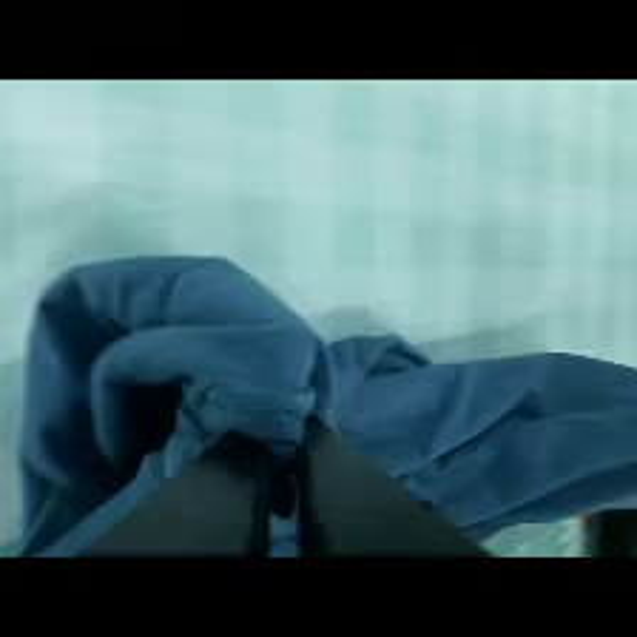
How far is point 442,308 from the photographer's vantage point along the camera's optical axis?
19.59 inches

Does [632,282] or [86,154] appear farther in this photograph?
[632,282]

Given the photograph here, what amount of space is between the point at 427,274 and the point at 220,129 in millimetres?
194

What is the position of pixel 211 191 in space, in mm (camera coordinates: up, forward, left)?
(72, 357, 44)

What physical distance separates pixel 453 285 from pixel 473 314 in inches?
1.37

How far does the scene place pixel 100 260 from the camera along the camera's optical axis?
0.315 metres

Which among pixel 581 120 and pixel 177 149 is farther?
pixel 581 120

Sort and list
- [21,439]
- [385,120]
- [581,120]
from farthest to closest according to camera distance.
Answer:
[581,120]
[385,120]
[21,439]

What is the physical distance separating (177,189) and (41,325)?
0.099 meters

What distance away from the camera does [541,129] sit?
582 millimetres

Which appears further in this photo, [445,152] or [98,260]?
[445,152]

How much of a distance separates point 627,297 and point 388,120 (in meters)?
0.409

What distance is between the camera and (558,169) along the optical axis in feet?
1.983

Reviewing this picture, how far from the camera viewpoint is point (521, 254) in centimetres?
57.0

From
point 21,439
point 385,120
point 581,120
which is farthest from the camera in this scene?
point 581,120

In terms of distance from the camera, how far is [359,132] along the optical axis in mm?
431

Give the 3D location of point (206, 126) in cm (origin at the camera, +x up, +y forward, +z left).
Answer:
(10.5, 35.3, 4.7)

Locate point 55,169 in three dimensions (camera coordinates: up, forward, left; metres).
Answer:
(0.071, 0.301, 0.107)

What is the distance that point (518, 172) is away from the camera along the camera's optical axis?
560mm

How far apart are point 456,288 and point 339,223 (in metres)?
0.132

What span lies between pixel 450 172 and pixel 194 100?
22.3 centimetres

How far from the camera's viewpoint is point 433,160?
48.3 centimetres

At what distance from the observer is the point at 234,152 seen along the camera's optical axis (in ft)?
1.204
